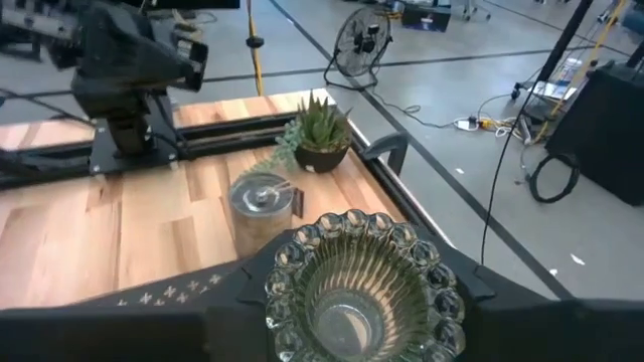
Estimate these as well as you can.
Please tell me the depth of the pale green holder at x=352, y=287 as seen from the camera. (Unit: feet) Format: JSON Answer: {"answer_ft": 0.3}
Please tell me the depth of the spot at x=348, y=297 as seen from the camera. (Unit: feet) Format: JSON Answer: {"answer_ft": 0.3}
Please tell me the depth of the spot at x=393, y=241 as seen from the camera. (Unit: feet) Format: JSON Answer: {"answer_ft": 0.3}
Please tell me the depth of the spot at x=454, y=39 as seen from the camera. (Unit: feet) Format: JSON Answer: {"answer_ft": 11.9}
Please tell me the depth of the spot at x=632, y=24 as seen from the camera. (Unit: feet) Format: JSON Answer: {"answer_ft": 10.9}
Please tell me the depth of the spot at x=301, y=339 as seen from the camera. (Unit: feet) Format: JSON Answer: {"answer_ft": 0.2}
